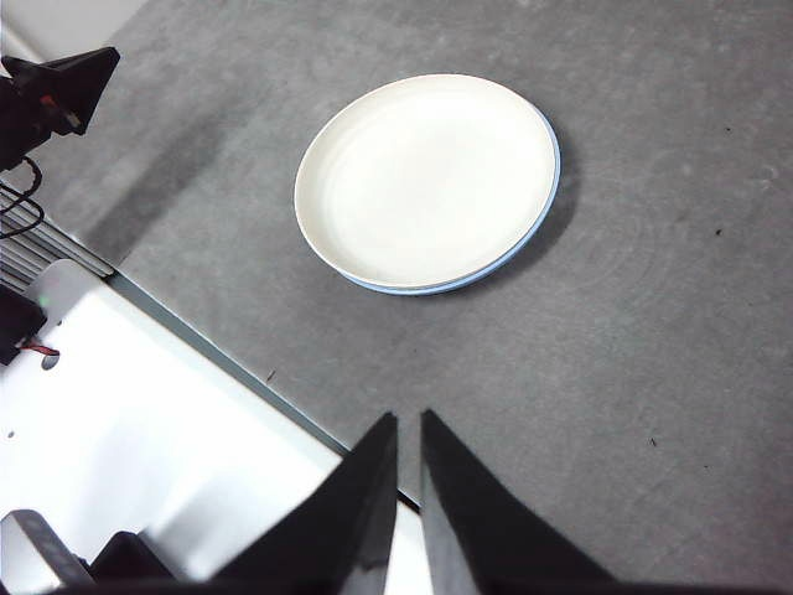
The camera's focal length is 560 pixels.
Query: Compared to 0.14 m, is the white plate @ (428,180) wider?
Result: yes
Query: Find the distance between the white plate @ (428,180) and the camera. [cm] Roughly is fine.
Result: 45 cm
